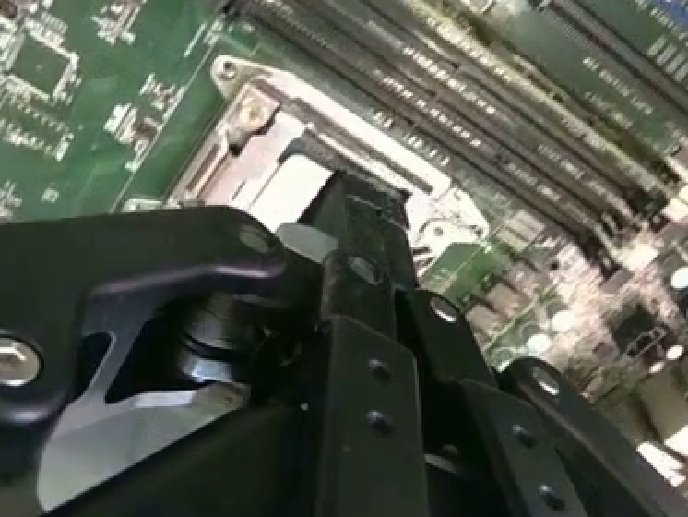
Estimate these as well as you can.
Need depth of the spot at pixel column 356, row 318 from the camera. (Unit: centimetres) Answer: 11.4 cm
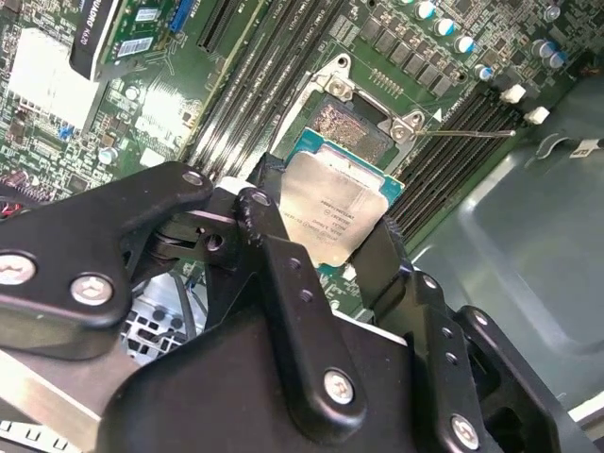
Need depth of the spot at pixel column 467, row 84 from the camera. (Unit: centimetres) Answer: 21.7 cm
